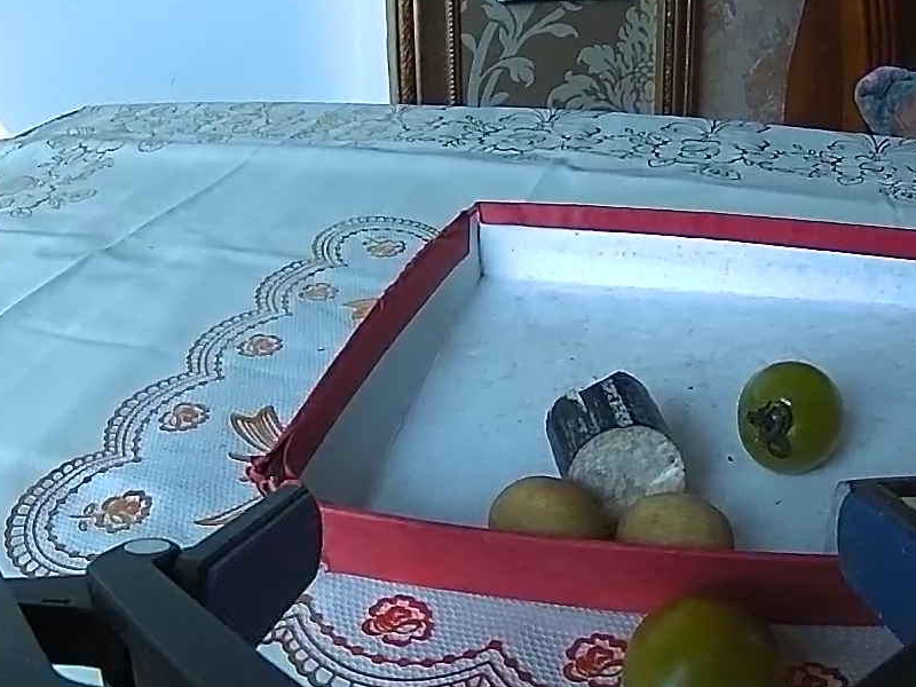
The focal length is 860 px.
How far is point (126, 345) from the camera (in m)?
0.32
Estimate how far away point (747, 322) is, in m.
0.34
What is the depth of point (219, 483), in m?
0.24
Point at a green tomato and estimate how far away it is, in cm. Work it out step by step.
Pixel: (791, 412)
Endpoints: (790, 361), (790, 472)
Span in pixels = 472 - 361 = 111 px
Actual span ≈ 3.3 cm
Depth = focal length · actual span / span in pixels = 860 · 3.3 / 111 = 25.6 cm
